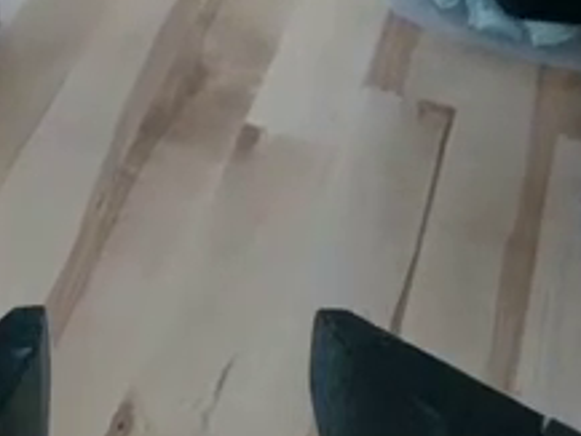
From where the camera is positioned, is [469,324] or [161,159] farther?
[161,159]

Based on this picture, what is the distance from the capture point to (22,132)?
15.03 inches

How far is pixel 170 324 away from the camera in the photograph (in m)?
0.335

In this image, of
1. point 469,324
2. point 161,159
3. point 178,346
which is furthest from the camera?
point 161,159

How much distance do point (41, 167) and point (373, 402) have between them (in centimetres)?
30.8

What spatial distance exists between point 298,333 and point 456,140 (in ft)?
0.410

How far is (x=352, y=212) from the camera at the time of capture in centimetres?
37.8

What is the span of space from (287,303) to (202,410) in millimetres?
57

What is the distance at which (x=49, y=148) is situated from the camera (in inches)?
14.90

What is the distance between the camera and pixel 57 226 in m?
0.355

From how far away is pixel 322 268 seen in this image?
1.180 ft

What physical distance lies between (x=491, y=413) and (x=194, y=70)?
0.352m

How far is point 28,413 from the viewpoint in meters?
0.084

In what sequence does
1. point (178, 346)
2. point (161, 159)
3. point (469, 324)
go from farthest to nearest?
1. point (161, 159)
2. point (469, 324)
3. point (178, 346)

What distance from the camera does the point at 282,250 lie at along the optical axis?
1.189 ft

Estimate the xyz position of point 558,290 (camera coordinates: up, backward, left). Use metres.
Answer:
(-0.028, -0.369, -0.101)

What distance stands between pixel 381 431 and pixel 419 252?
0.285 meters

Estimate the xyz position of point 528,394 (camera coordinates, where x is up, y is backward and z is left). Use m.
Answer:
(-0.064, -0.340, -0.083)

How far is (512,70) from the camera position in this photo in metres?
0.439

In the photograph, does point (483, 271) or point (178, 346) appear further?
point (483, 271)

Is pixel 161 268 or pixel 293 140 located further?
pixel 293 140

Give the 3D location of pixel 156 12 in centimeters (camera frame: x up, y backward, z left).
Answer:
(10.6, -43.9, 6.9)

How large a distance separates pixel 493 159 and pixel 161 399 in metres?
0.185
